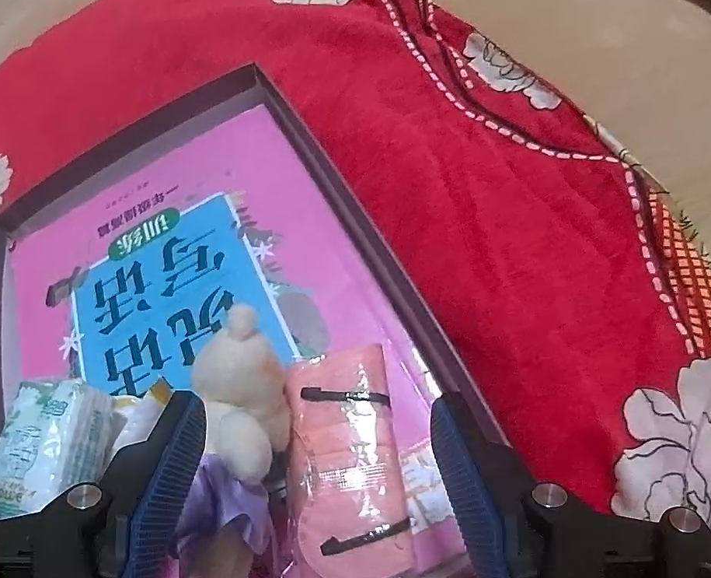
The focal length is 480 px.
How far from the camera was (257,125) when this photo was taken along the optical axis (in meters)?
0.288

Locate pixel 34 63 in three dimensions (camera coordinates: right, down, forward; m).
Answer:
(-0.382, -0.271, 0.435)

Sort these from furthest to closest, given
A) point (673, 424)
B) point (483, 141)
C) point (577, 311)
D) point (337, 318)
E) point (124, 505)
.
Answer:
point (483, 141) > point (337, 318) > point (577, 311) > point (673, 424) > point (124, 505)

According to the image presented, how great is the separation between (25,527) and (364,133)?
0.247 meters

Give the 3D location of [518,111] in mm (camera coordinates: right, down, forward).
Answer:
(93, -99, 247)

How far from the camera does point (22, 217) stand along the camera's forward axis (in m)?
0.277

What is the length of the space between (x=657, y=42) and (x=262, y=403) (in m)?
0.365

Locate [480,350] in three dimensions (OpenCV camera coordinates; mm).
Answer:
(51, 25, 189)

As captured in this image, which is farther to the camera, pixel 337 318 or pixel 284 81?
pixel 284 81

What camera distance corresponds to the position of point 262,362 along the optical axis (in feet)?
0.528

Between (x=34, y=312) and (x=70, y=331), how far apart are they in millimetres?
41

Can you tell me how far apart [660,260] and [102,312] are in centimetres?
29.0

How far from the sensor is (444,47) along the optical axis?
0.278 m

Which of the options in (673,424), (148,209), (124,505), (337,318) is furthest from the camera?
(148,209)

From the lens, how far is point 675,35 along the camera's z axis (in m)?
0.277

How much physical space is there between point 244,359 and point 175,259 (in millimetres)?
118

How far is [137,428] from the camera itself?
169 mm

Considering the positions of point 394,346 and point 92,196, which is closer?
point 394,346

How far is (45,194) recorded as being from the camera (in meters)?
0.278

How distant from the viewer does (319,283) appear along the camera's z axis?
0.744ft

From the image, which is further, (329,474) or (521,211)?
(521,211)

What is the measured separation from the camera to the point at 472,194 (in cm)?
22.7

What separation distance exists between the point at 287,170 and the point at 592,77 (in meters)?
0.209
